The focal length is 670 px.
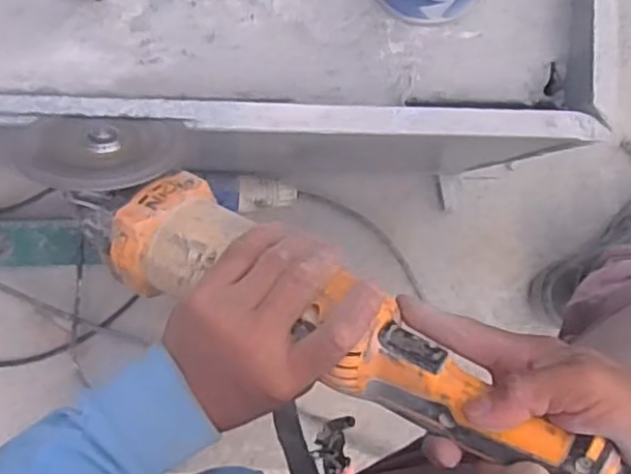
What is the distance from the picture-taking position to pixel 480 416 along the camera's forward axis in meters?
0.332

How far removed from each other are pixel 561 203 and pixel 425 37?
0.500 m

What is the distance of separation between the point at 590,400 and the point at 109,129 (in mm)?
322

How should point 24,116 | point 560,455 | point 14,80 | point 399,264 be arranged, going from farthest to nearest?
point 399,264 > point 14,80 > point 24,116 > point 560,455

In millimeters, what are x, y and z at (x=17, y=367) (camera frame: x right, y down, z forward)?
(-390, 170, 913)

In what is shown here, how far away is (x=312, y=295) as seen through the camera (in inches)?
14.32

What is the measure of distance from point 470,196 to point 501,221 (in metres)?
0.059

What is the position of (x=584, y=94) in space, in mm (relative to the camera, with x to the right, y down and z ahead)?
(206, -109, 498)

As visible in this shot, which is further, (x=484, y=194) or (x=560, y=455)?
(x=484, y=194)

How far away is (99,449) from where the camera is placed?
360 mm

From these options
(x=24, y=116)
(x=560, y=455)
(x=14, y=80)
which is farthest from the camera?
(x=14, y=80)

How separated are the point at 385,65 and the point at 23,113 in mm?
262

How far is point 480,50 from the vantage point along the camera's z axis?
521 mm

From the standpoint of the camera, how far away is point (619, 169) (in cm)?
94.7

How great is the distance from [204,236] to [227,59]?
6.76 inches

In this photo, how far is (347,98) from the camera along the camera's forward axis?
51.6 centimetres

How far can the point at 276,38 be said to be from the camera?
0.509 m

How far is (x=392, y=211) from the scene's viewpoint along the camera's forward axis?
93.0 cm

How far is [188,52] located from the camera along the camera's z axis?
0.507 meters

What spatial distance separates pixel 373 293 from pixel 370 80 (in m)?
0.221

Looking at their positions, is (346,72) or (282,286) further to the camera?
(346,72)

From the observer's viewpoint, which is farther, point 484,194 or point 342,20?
point 484,194

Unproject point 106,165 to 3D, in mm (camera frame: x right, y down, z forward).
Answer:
(-133, -46, 433)
